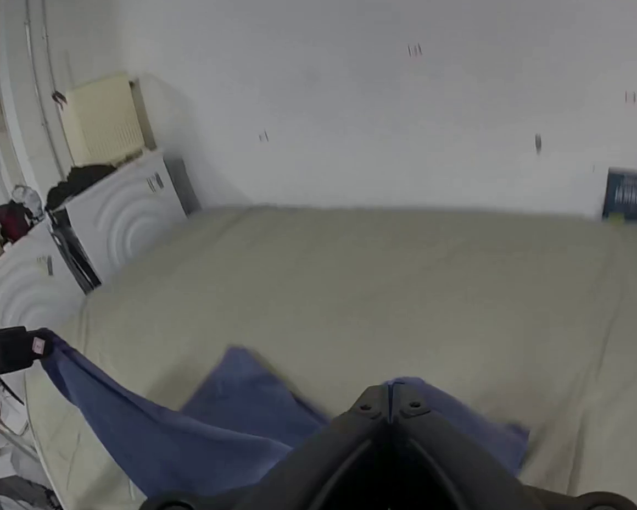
The scene depth at the spot at <593, 280> is 0.45 m.
The scene depth at the spot at <591, 258> is 0.50 m.
The scene depth at the spot at <409, 99> is 0.83 m.
